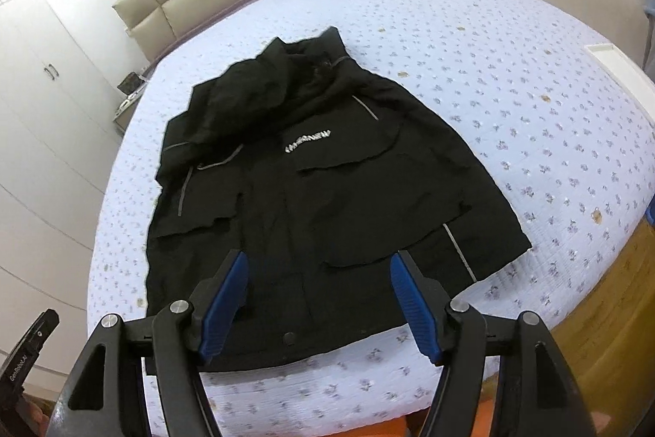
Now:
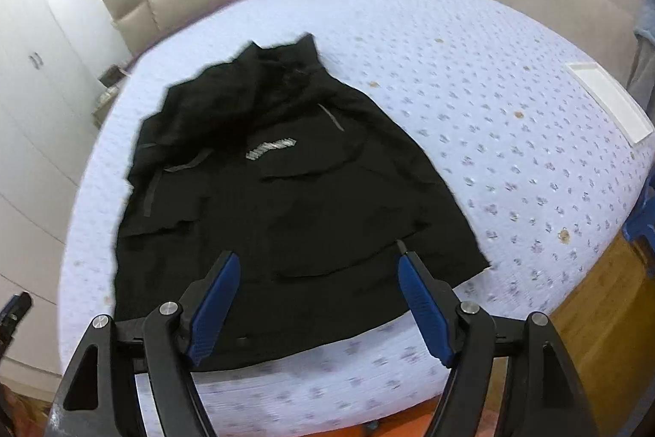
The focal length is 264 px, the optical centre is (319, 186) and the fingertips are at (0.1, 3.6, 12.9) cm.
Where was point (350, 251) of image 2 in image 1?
[397, 238]
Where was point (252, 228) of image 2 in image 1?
[293, 221]
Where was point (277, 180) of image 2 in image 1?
[315, 172]
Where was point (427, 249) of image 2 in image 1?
[469, 234]
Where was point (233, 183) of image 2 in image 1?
[270, 177]
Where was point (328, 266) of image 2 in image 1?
[376, 254]
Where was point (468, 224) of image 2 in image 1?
[509, 206]
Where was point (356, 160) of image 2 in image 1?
[394, 148]
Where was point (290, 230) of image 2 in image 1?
[334, 220]
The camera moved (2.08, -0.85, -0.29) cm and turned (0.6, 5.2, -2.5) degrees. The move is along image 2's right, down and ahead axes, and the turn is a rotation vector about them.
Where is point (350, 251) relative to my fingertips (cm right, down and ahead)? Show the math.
In image 1: (397, 238)
Lens distortion: too large to triangulate
Depth by eye ≈ 26.4 cm
Right of the camera = (x - centre x) * depth / focal length = (350 - 319) * 26.4 / 264 = 3.1 cm
Down from the camera = (y - centre y) * depth / focal length = (251 - 186) * 26.4 / 264 = 6.5 cm
Offset = (right, down, depth) - fingertips = (3.1, 6.5, 26.4) - (0.1, 3.6, 12.9) = (3.0, 2.9, 13.5) cm
If I closed now, would that point be between the fingertips? no
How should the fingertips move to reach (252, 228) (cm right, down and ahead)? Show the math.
In image 1: (293, 221)
Lens distortion: too large to triangulate
Depth by eye ≈ 29.9 cm
Right of the camera ≈ -7.9 cm
Down from the camera ≈ 4.9 cm
Offset = (right, down, depth) - fingertips = (-7.9, 4.9, 29.9) - (0.1, 3.6, 12.9) = (-8.0, 1.3, 17.0) cm
If I closed now, would that point be between the fingertips? no
